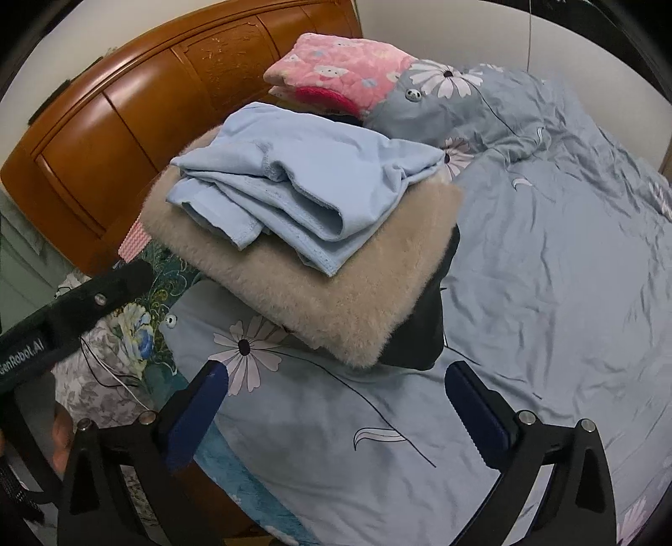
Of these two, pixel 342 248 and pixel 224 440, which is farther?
pixel 224 440

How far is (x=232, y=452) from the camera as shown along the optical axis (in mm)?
334

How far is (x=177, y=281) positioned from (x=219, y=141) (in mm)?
413

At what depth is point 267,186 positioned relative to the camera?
180 millimetres

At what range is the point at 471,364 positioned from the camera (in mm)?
324

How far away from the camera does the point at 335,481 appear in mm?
290

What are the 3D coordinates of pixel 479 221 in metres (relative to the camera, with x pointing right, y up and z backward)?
(0.263, 0.122, -0.406)

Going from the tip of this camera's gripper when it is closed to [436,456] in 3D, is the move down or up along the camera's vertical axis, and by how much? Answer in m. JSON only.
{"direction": "down", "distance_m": 0.188}

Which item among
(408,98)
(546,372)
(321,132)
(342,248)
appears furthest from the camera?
(408,98)

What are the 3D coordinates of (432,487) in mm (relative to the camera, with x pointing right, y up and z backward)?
(132, -268, -253)

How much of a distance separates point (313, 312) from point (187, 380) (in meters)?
0.38

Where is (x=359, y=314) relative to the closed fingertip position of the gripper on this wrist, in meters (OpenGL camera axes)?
(0.015, 0.019, -0.045)

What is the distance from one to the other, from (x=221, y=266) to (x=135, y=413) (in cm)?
52.7

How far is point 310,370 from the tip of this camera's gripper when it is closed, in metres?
0.27

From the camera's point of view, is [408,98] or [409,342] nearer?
[409,342]

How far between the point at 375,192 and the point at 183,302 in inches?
18.80

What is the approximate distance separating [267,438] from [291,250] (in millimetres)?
303

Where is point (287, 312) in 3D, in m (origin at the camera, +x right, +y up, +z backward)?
(-0.036, -0.018, -0.189)

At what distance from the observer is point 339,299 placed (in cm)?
17.7

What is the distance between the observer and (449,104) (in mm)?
409

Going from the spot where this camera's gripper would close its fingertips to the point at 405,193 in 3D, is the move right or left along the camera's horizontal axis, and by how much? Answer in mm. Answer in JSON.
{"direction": "right", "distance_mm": 54}

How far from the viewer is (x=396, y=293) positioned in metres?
0.17

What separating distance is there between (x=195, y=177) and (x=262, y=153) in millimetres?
85

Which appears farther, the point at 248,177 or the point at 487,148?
the point at 487,148

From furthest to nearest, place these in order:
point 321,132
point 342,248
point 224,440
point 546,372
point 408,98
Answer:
point 408,98 > point 224,440 > point 546,372 > point 321,132 > point 342,248

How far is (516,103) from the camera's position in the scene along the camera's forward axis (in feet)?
1.30

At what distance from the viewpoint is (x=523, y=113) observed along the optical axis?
40.6cm
